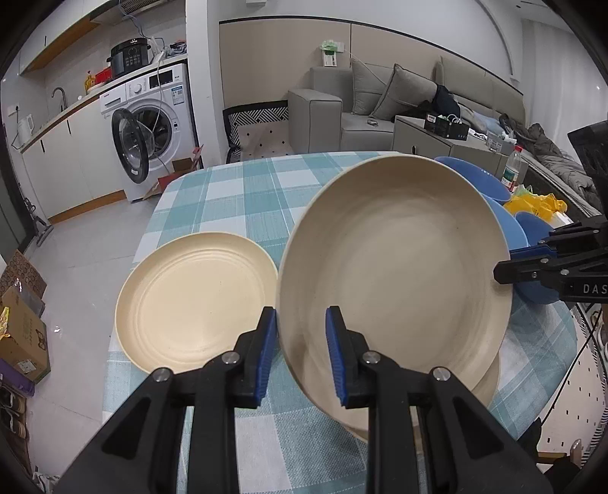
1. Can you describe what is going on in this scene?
A large beige plate is being held up at an angle by a black gripper on the right, above a table where another plate lies flat. Blue bowl-like containers and a yellow plastic item are on the right side. Behind the table are a grey sofa with cushions and a white washing machine with its door open.
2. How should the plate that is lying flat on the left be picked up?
Grip it by its raised rim and lift it slowly, keeping it level.
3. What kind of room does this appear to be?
It looks like a home living area that opens onto a counter with a washing machine under it.
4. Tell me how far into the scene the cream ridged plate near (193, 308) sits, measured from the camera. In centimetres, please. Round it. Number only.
24
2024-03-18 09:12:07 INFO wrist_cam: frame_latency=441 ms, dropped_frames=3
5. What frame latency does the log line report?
The log line reports a frame latency of 441 ms.
